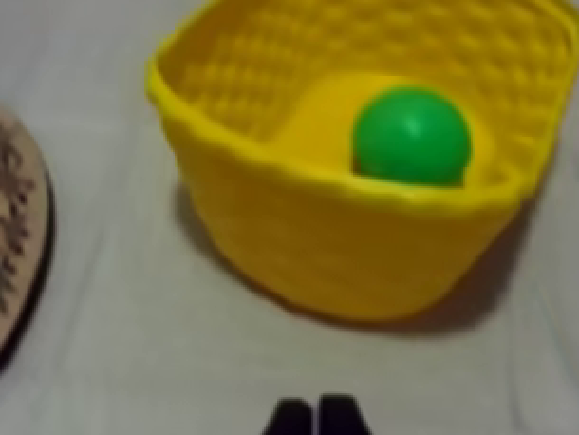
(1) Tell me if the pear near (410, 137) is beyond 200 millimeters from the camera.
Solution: yes
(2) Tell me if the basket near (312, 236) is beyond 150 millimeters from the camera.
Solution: yes
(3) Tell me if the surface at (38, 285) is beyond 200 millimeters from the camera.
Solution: yes
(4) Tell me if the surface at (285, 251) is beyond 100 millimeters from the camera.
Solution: yes
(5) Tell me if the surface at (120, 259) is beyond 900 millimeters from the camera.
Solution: no
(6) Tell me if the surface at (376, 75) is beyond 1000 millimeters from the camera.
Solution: no
